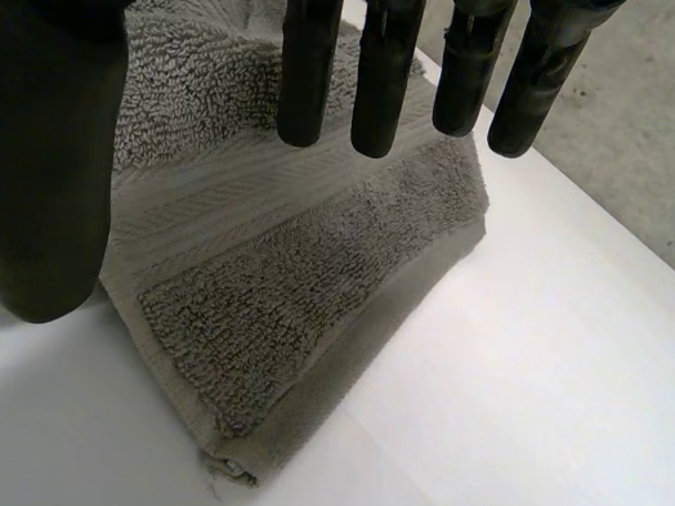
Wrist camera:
Tell me which of pixel (356,4) and pixel (673,0) sits nearer to the lens.
Answer: pixel (673,0)
Tell me the distance from the camera to pixel (621,108). Report lengths in centimeters.
Answer: 58.0 cm
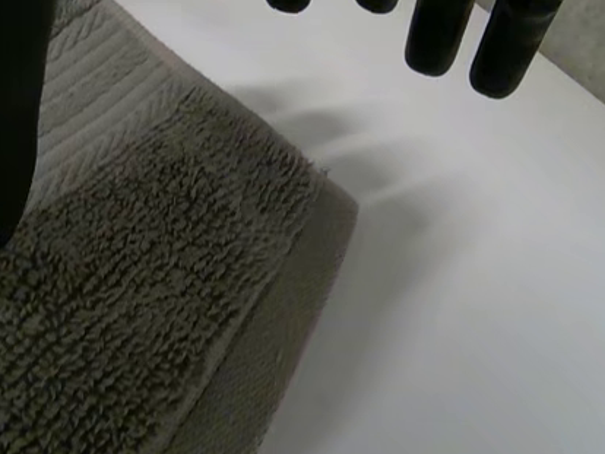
Tell me which of pixel (564,53) and pixel (443,104) sits nearer to the lens.
Answer: pixel (443,104)
Tell me the distance from the camera to pixel (570,48). Report lengths in centimeters.
Answer: 47.8 cm
